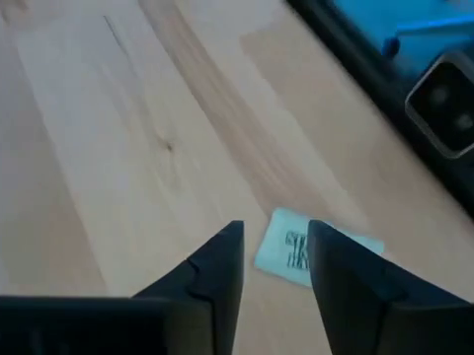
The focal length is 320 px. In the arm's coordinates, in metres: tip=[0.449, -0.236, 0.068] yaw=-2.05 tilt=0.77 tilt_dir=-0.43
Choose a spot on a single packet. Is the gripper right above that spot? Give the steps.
Single packet: pixel (276, 247)
Going straight down, the gripper lands at: (268, 267)
Gap right in the image ≈ 0.005 m
Gap up in the image ≈ 0.010 m
Image right, in the arm's axes = (cos(yaw), sin(yaw)) = (cos(-2.05), sin(-2.05)) = (-0.461, -0.887)
Image up, in the arm's axes = (-sin(yaw), cos(yaw)) = (0.887, -0.461)
Move = gap right × image right + gap up × image up = 0.005 × (-0.461, -0.887) + 0.010 × (0.887, -0.461) = (0.007, -0.009) m
New position = tip + move = (0.449, -0.236) + (0.007, -0.009) = (0.456, -0.245) m
Distance to move = √(0.007² + (-0.009)²) = 0.011 m
Lined up (within 0.02 m)? 0.011 < 0.02, so yes
